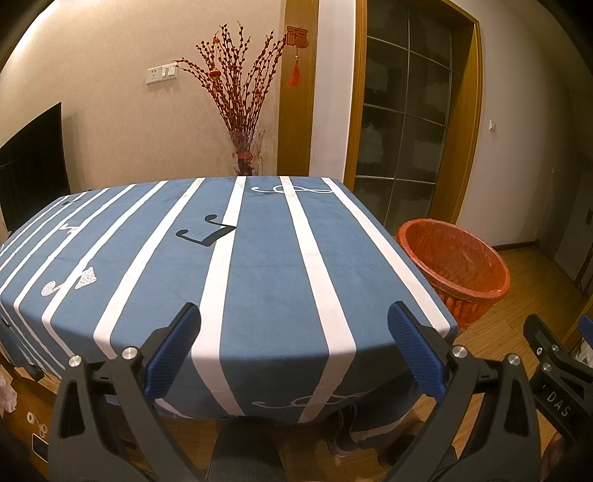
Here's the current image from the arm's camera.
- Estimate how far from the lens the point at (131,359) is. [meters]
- 0.058 meters or so.
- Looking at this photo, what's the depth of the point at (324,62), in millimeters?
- Somewhere near 849 millimeters.
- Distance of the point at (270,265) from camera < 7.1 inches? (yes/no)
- no
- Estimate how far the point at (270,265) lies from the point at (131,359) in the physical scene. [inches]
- Looks like 10.1 inches.
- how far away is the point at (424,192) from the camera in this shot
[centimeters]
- Depth: 166.1 centimeters.
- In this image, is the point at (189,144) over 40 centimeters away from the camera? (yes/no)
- yes
